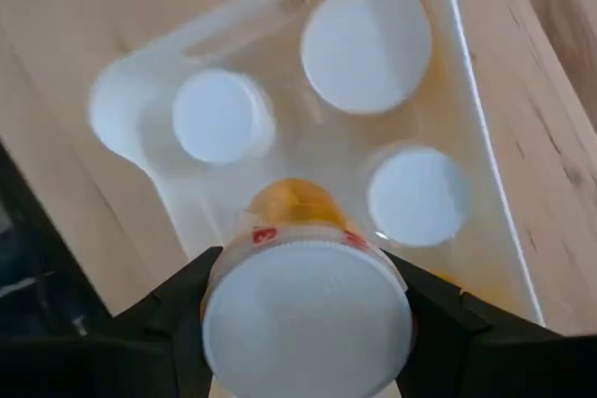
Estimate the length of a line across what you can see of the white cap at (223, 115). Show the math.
True size ≈ 3.6 cm
Edge pixels: (223, 70), (223, 163)
Size in the image = 163 - 70 = 93 px
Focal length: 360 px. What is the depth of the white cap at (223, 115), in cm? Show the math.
Distance from the camera = focal length * true size / size in the image = 360 * 3.6 / 93 = 13.9 cm
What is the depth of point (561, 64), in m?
0.169
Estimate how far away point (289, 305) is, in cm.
7.0
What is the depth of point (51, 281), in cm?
27.1
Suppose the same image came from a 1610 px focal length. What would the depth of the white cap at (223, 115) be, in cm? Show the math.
Distance from the camera = focal length * true size / size in the image = 1610 * 3.6 / 93 = 62.3 cm
